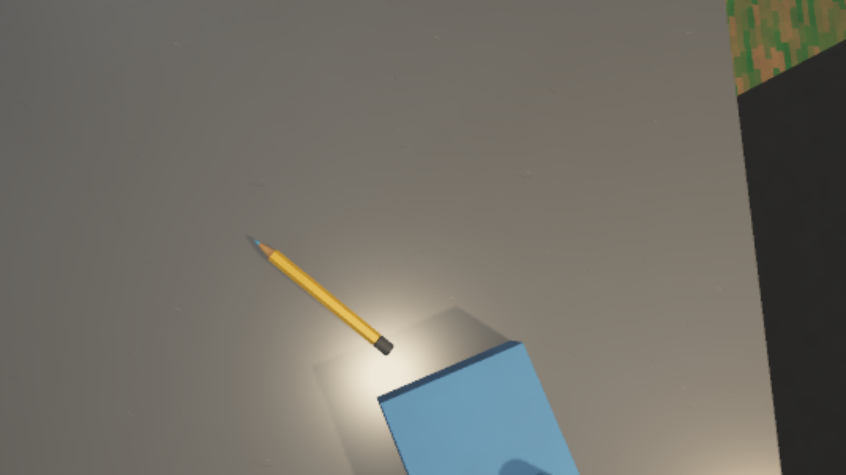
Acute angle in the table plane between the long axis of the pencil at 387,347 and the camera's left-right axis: 38 deg
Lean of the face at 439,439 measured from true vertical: 90 deg
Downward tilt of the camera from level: 81 deg
